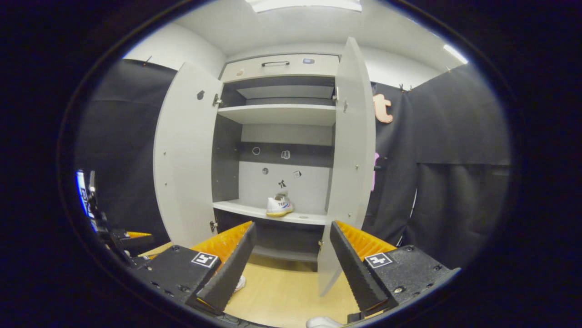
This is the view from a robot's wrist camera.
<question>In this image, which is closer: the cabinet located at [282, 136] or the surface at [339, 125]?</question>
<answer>Looking at the cabinet located at [282, 136] and the surface at [339, 125], what sits nearer the lens is the surface at [339, 125].</answer>
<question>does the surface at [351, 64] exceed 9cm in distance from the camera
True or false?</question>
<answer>true</answer>
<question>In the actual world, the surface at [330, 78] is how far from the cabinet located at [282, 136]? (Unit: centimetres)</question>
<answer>The real-world distance between the surface at [330, 78] and the cabinet located at [282, 136] is approximately 42.0cm.</answer>
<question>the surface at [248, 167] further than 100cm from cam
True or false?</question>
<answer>false</answer>
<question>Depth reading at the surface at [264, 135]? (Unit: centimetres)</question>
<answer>Seen from the camera, the surface at [264, 135] lies at a depth of 77.1cm.</answer>
